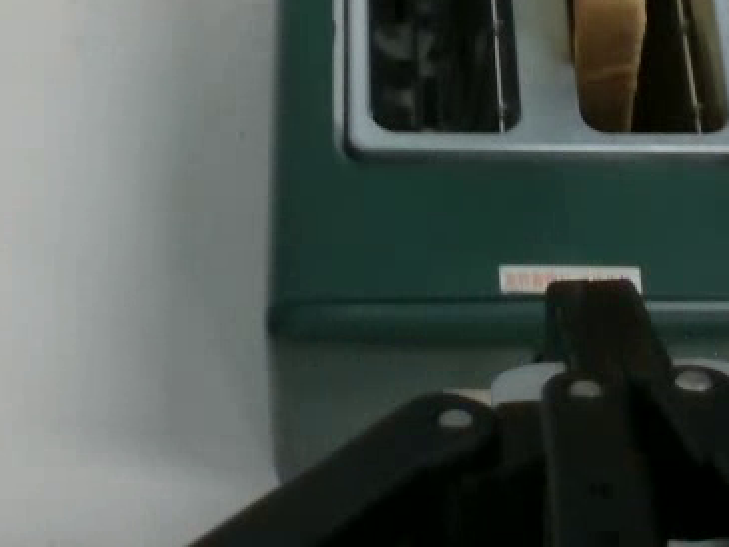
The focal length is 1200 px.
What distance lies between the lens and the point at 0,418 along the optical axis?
16.79 inches

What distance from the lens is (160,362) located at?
0.437 m

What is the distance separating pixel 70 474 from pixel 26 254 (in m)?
0.086

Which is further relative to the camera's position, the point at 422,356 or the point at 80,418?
the point at 80,418

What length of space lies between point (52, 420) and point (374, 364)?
182mm

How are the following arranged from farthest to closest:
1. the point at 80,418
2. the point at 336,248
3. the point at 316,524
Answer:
1. the point at 80,418
2. the point at 336,248
3. the point at 316,524

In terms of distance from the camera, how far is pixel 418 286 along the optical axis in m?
0.274

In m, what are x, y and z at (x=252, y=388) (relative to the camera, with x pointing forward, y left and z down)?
(0.434, 0.040, 0.041)

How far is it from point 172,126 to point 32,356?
10.5 centimetres

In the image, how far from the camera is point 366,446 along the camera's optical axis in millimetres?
140

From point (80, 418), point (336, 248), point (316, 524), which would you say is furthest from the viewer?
point (80, 418)

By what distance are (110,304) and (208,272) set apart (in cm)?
3.7

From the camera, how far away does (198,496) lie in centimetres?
41.8

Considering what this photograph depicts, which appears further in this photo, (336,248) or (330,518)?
(336,248)

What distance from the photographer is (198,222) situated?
461 millimetres

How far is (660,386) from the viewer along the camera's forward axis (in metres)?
0.152

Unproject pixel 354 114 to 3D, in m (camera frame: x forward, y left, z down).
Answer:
(0.290, 0.002, -0.038)

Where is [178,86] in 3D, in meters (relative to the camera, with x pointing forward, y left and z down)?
(0.484, 0.075, -0.075)

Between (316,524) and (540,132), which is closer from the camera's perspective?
(316,524)

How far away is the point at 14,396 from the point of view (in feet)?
1.410

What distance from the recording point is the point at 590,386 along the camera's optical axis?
5.75 inches

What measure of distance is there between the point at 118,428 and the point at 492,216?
0.646ft

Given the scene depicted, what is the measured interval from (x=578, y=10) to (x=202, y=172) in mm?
219
